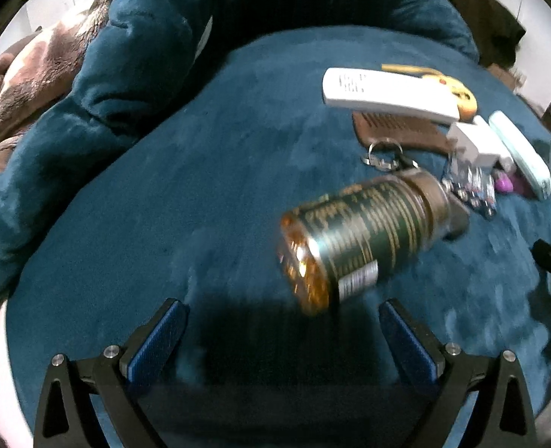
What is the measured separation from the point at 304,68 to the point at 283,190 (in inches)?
7.73

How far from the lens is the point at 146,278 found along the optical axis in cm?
12.4

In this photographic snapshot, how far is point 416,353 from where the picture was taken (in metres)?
0.06

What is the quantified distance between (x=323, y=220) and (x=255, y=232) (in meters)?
0.05

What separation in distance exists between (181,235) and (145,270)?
3.2cm

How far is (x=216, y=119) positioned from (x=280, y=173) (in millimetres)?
94

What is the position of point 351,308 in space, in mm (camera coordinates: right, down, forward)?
(38, 42, 107)

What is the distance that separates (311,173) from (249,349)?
112 millimetres

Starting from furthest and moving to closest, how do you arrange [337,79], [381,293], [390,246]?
[337,79] → [381,293] → [390,246]

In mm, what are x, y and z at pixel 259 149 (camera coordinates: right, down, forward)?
(-12, -54, 165)

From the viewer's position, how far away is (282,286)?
0.11 m

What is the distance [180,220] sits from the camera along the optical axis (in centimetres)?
14.1

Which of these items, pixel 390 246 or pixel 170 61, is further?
pixel 170 61

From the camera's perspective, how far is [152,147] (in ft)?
0.61

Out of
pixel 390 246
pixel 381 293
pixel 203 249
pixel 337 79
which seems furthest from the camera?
pixel 337 79

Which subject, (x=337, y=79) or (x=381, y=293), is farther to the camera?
(x=337, y=79)

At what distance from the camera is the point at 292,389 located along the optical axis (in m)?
0.09

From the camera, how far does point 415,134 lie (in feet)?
0.53

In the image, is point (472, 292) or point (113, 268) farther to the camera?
point (113, 268)

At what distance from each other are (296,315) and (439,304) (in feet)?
0.26

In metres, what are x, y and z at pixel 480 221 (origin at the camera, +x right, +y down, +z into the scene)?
(0.145, -0.004, 0.118)

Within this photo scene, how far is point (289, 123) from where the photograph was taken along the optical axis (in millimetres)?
178

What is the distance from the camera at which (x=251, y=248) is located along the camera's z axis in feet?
0.41
